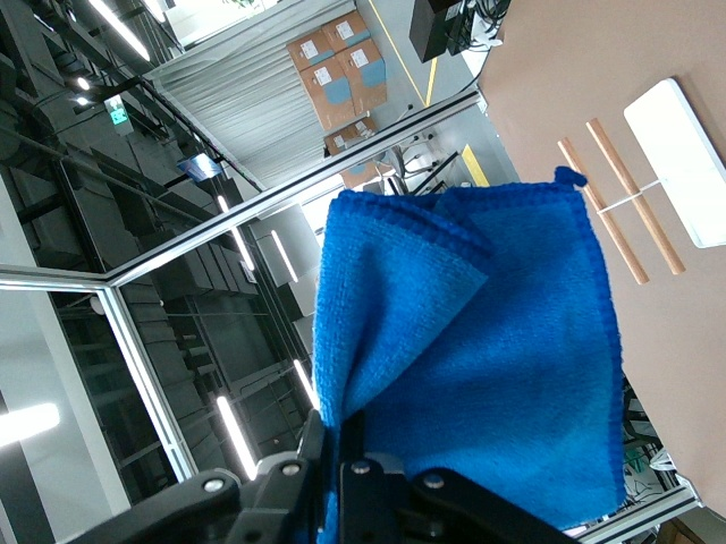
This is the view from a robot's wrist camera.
Point to a folded towel. Write 'unknown' for anything that's not in the picture.
(477, 340)
How far back from the lens is the point at (430, 224), in meters?
0.142
